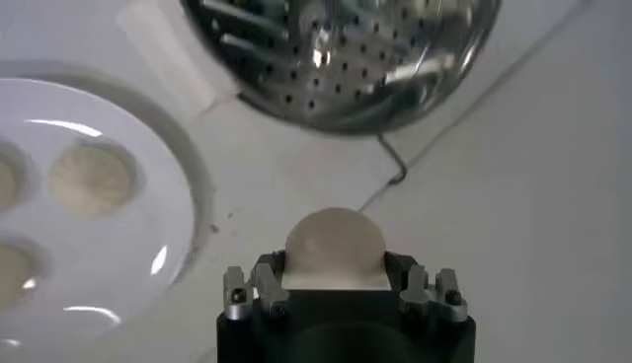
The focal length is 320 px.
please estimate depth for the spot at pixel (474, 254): 29.3 in
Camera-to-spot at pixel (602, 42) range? 27.6 in
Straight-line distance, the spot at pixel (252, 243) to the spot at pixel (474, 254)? 20.6 in
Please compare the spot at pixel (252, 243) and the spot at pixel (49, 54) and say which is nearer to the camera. the spot at pixel (49, 54)
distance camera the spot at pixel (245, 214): 19.4 in
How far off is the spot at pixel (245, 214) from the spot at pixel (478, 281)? 23.9 in
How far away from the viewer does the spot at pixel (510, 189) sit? 28.5 in
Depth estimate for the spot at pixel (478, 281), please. 30.7 in
